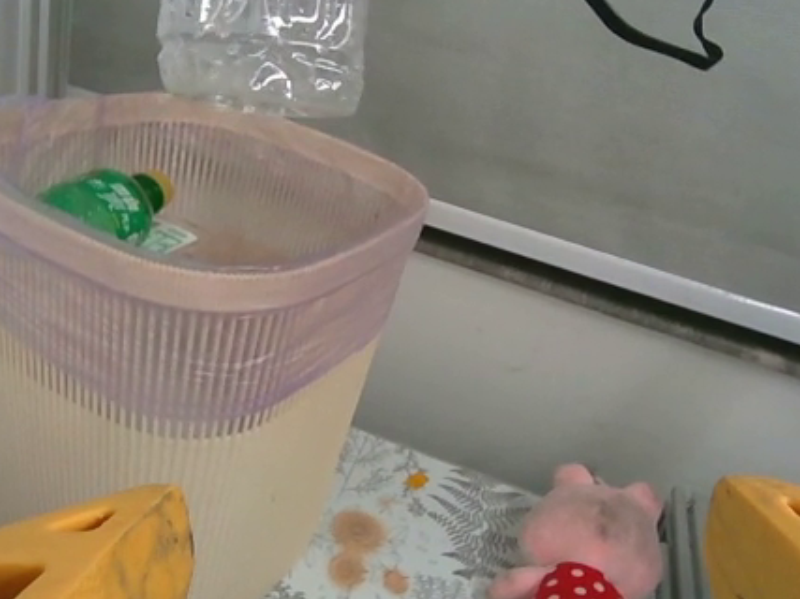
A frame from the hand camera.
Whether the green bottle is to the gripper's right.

No.

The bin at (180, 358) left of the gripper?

Yes.

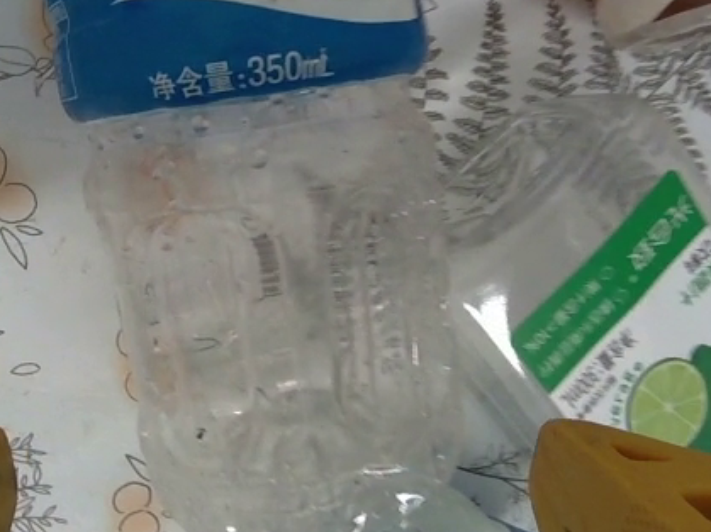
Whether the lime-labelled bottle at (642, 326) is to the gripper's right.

Yes.

